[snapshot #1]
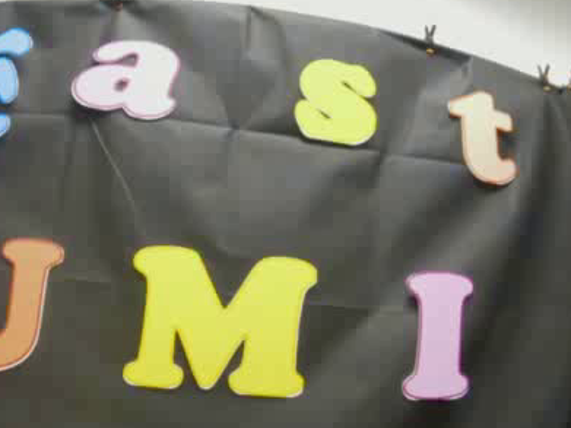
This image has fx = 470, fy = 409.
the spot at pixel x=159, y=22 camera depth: 1027 millimeters.
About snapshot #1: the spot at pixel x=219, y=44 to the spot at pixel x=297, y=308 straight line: 697 millimeters.
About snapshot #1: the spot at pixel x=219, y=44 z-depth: 1026 millimeters.
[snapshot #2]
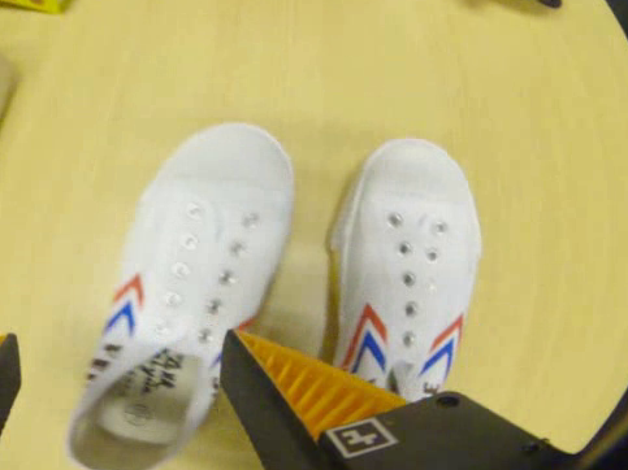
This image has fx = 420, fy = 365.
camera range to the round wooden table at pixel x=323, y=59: 301 millimeters.
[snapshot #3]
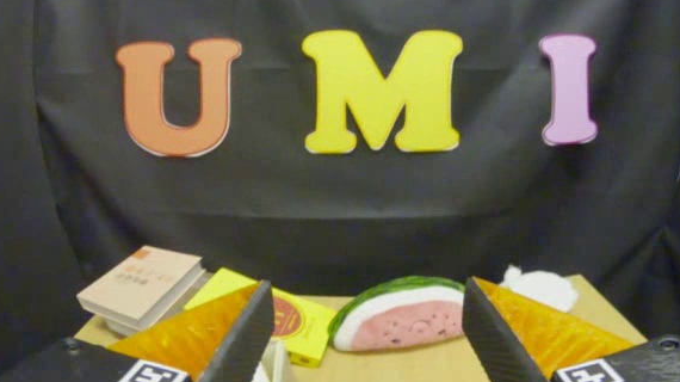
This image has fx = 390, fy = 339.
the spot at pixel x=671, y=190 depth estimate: 829 millimeters.
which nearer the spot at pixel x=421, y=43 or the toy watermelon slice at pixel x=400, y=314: The toy watermelon slice at pixel x=400, y=314.
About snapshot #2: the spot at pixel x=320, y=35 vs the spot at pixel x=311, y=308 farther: The spot at pixel x=320, y=35.
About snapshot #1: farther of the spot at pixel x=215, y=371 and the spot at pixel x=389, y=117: The spot at pixel x=389, y=117.
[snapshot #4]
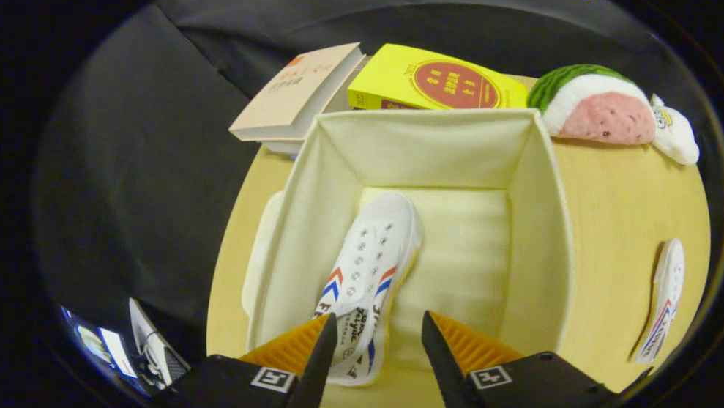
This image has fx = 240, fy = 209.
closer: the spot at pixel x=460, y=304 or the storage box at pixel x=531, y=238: The storage box at pixel x=531, y=238.
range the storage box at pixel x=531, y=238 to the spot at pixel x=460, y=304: 112 millimeters.
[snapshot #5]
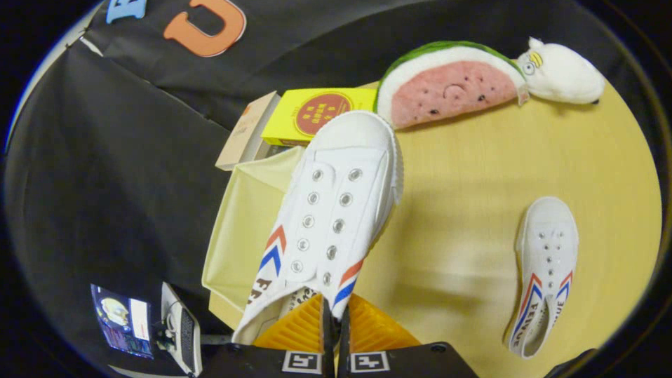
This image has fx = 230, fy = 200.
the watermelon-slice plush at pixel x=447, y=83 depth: 298 millimeters.
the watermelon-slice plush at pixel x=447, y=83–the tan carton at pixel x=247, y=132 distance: 502 millimeters.
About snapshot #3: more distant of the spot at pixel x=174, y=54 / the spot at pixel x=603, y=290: The spot at pixel x=603, y=290.
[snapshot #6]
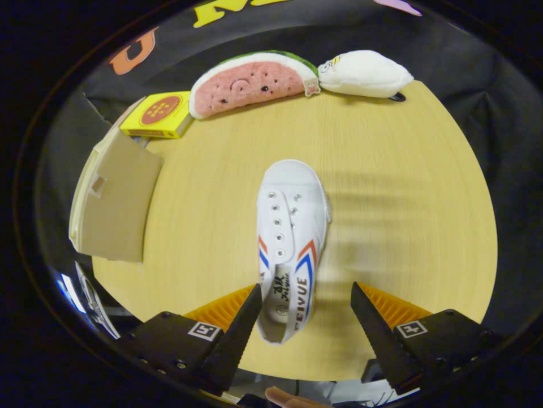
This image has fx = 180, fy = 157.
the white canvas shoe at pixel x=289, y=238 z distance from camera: 184 millimeters.
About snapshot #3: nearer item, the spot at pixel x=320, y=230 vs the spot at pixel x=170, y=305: The spot at pixel x=170, y=305.
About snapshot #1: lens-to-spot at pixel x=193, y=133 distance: 940 millimeters.
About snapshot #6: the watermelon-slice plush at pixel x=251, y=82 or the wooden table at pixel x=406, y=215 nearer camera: The wooden table.
